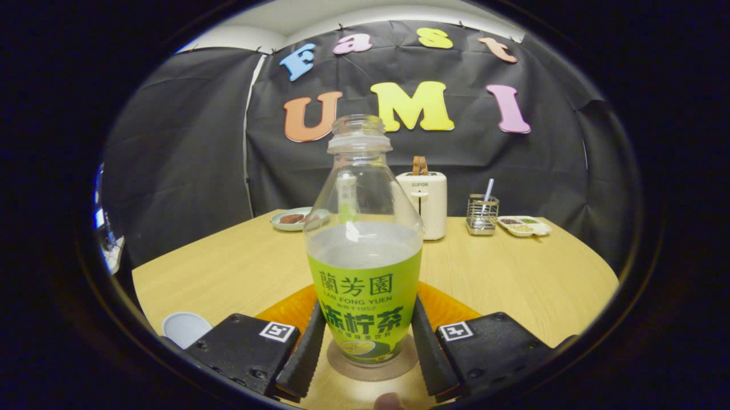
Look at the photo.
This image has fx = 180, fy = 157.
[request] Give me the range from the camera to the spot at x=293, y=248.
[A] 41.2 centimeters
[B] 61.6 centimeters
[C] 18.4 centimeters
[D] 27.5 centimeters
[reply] A
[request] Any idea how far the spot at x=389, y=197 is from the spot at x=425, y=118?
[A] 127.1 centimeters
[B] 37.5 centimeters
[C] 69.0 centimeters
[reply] C
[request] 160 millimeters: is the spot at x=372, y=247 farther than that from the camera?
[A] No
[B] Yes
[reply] A
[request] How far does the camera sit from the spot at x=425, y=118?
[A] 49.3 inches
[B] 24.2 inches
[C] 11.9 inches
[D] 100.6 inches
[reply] B
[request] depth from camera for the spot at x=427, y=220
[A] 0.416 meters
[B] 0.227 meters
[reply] A
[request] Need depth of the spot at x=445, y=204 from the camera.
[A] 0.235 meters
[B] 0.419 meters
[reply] B
